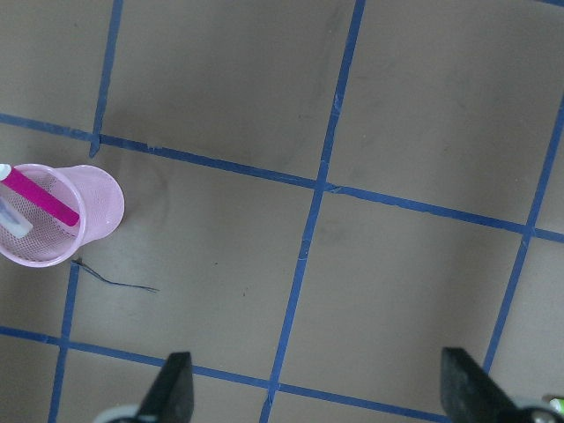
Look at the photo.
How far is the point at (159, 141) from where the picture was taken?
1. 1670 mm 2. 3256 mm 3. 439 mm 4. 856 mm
3. 439 mm
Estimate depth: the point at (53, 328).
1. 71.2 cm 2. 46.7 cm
2. 46.7 cm
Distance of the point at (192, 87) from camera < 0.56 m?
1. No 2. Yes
2. Yes
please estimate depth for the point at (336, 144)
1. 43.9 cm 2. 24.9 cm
1. 43.9 cm
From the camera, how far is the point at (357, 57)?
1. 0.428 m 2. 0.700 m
1. 0.428 m
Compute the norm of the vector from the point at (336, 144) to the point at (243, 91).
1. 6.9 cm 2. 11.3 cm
2. 11.3 cm
